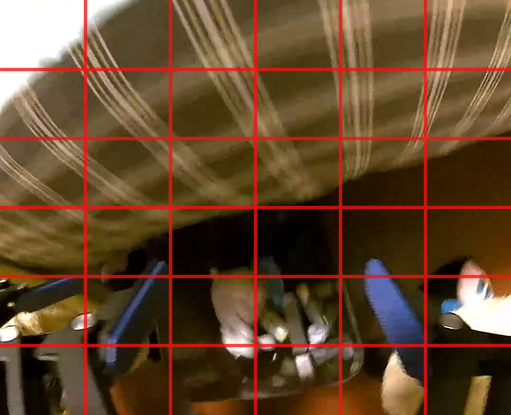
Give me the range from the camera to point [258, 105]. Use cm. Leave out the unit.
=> 10.4
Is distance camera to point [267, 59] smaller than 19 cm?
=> yes
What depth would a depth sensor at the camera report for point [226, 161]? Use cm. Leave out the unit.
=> 13.5
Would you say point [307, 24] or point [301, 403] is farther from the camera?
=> point [301, 403]
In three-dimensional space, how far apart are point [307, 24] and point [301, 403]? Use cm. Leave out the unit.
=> 49.8
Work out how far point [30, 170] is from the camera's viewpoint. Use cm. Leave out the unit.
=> 11.3
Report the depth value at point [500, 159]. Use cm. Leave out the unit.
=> 36.1
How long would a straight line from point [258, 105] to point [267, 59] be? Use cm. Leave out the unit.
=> 2.1
